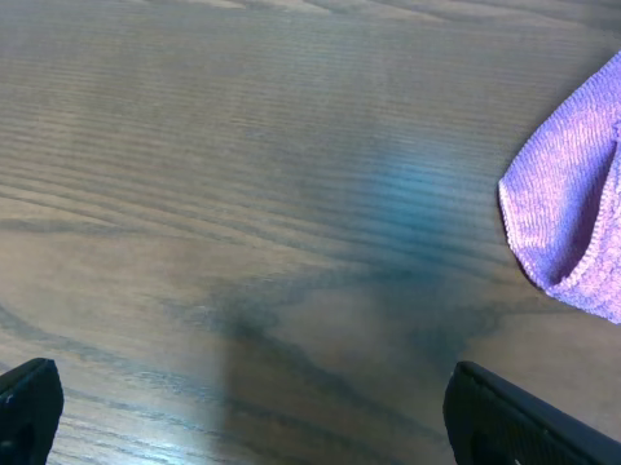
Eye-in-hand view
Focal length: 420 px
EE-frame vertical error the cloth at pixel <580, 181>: up: 3 millimeters
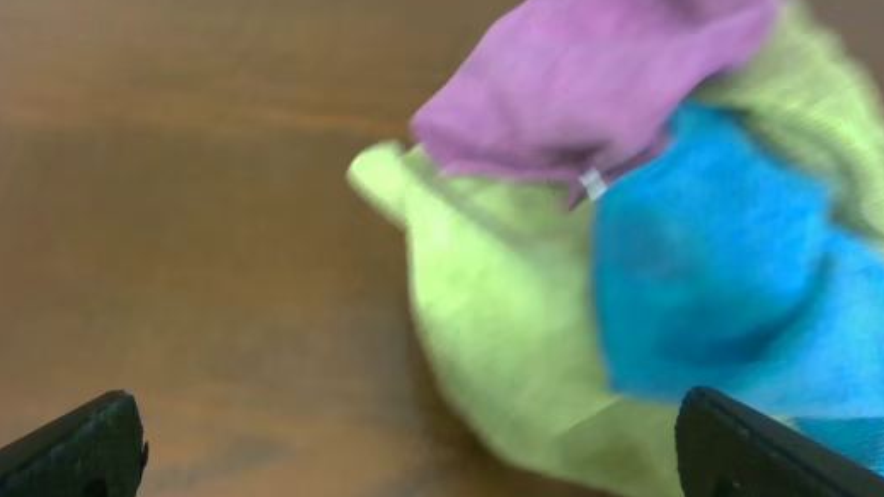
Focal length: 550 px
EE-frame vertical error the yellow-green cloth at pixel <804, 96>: up: 27 millimeters
